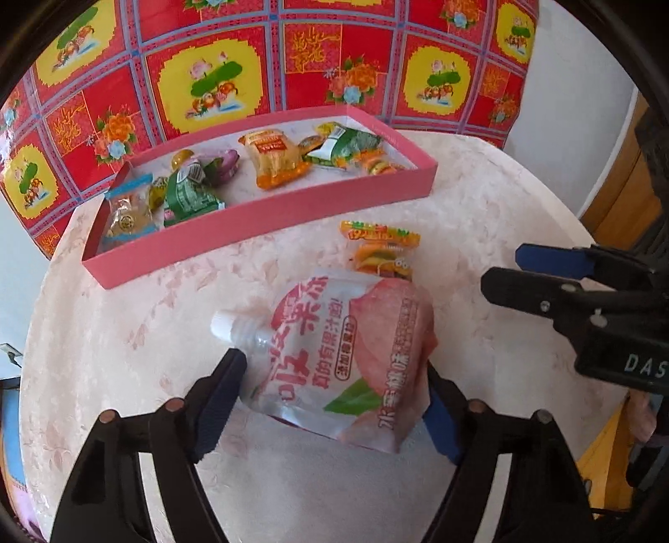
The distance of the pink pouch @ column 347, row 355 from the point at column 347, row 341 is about 6 mm.
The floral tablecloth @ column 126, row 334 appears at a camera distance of 122 mm.
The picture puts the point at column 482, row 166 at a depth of 242 mm.
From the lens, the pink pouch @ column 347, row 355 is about 88 mm away.
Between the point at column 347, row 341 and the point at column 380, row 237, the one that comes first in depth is the point at column 347, row 341.
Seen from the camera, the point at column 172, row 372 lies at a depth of 112 mm.
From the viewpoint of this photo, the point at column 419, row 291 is 103 mm away.
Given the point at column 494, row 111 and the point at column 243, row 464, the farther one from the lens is the point at column 494, row 111.
